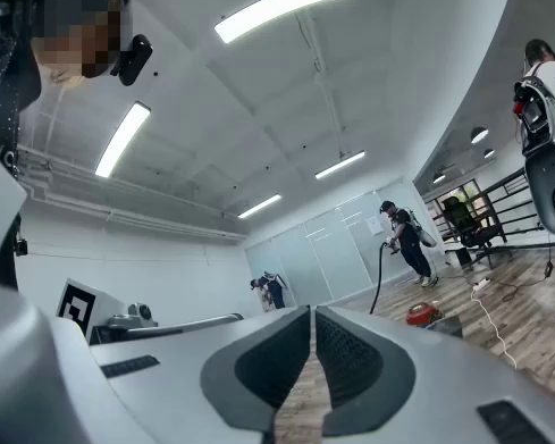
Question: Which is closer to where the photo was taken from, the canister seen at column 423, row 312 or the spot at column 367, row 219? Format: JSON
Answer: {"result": "canister seen at column 423, row 312"}

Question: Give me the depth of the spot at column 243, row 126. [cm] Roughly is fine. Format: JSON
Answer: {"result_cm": 326}

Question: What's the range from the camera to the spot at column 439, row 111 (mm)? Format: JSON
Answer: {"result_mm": 1774}

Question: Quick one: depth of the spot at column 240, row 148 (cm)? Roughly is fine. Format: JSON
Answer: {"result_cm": 379}

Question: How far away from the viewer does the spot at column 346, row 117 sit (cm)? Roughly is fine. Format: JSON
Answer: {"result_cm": 353}

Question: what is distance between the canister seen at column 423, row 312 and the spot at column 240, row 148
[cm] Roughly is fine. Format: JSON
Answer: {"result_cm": 419}

